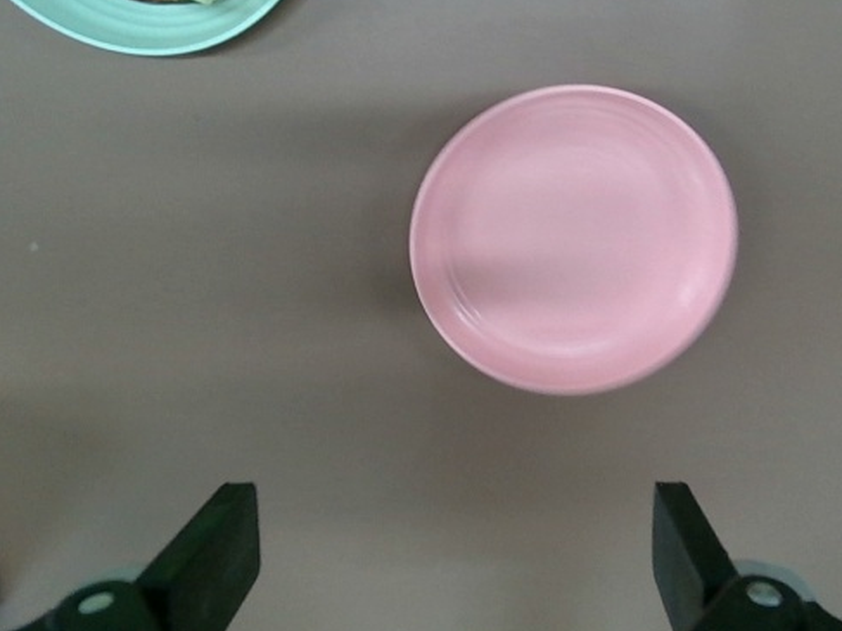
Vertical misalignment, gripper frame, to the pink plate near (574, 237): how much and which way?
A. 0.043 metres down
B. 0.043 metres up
B. 0.043 metres up
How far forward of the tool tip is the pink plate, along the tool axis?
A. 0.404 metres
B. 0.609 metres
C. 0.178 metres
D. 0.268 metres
D. 0.268 metres
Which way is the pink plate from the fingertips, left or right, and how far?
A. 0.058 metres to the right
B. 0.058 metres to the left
A. 0.058 metres to the right
